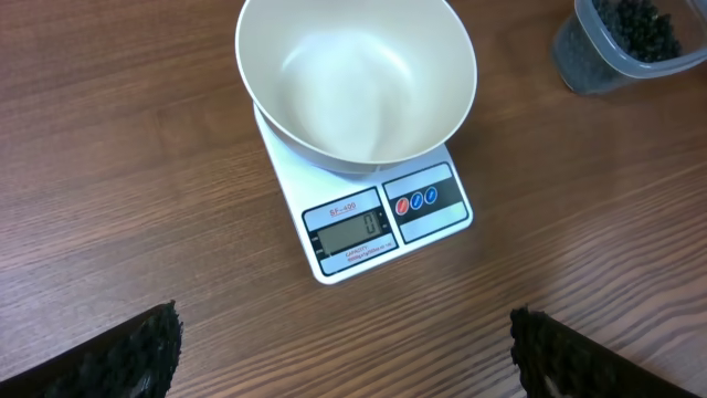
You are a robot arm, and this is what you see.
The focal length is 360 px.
remaining stroke from fingertips to the grey display at [359, 228]: 7.2 in
